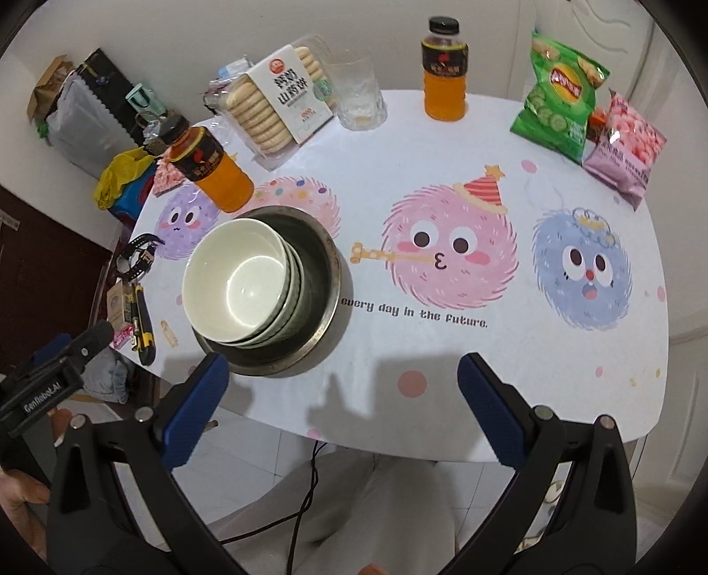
Query: If I'm looking through this camera, how far away is point (x=494, y=142)?
Result: 0.319 m
Query: Measure how far point (x=494, y=142) and point (x=310, y=332) are from each other.
Result: 0.362 m
Query: What distance separates point (x=466, y=412) from point (x=345, y=216)?
Result: 0.265 m
Query: For point (x=512, y=102) and point (x=527, y=359), how much farther from the camera is the first?
Result: 0.105 m
